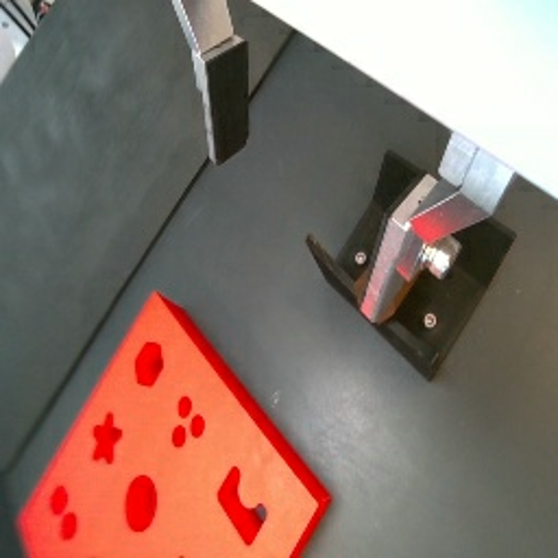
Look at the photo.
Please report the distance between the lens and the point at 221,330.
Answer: 0.379 meters.
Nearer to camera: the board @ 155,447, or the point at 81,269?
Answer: The board @ 155,447.
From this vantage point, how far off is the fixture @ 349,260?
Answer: 0.337 meters.
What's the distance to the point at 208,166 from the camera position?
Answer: 0.448 meters.
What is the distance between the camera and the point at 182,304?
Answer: 0.409 meters.
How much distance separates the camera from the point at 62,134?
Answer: 0.398 meters.
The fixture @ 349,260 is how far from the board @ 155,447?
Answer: 0.228 meters.
